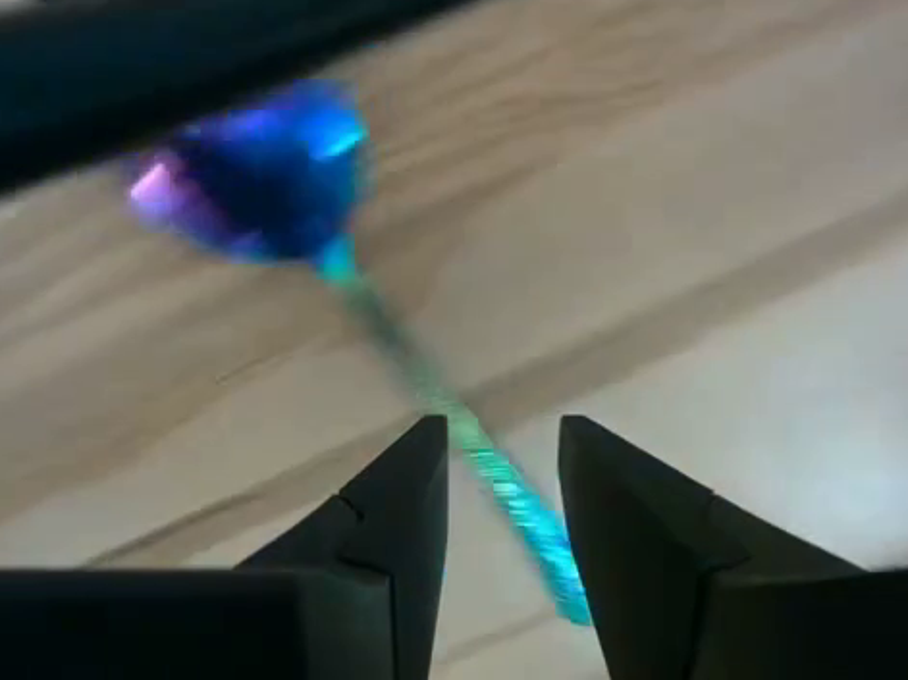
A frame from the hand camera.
Operator: How far would the fingers have to move in a straight line to touch the handle at (486, 469) in cm? Reply in plain English.
Robot: Around 9.2 cm to the handle at (486, 469).
